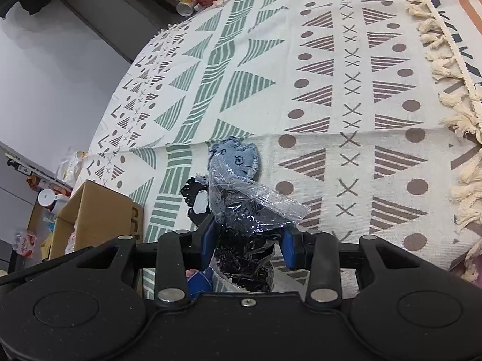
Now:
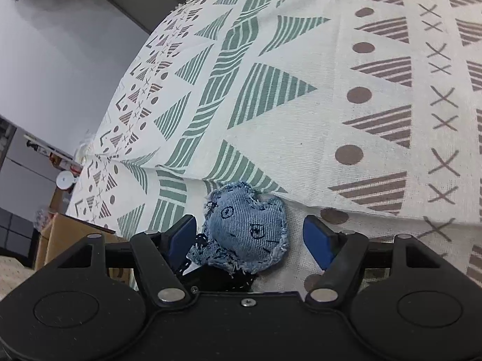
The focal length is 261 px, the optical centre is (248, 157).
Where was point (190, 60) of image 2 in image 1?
[182, 74]
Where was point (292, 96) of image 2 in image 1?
[261, 88]
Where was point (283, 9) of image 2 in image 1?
[253, 34]
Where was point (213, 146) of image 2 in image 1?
[211, 123]
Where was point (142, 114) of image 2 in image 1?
[141, 117]
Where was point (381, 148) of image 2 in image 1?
[314, 109]
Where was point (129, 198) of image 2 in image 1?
[136, 179]
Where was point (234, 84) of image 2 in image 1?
[221, 86]
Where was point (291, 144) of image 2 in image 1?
[262, 114]
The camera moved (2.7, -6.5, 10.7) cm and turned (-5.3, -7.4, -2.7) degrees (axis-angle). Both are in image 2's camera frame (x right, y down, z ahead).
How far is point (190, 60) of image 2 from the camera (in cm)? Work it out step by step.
Match in image 1: (182, 74)
Lens distortion: too large to triangulate
Depth by eye ~ 35.8 cm
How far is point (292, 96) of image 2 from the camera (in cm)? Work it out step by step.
Match in image 1: (261, 88)
Lens distortion: small
Corrected for the turn = (261, 88) rotated by (5.3, 7.4, 2.7) degrees = (300, 62)
Parallax in y = 62 - 96 = -34 px
Pixels from centre = 62 - 157 = -95 px
Depth = (focal length * move down - pixels from centre * move ahead) / parallax = (261 * (-6.5) - (-95) * 10.7) / (-34) = (-1696.5 - (-1016.5)) / (-34) = -680 / (-34) = 20.0 cm
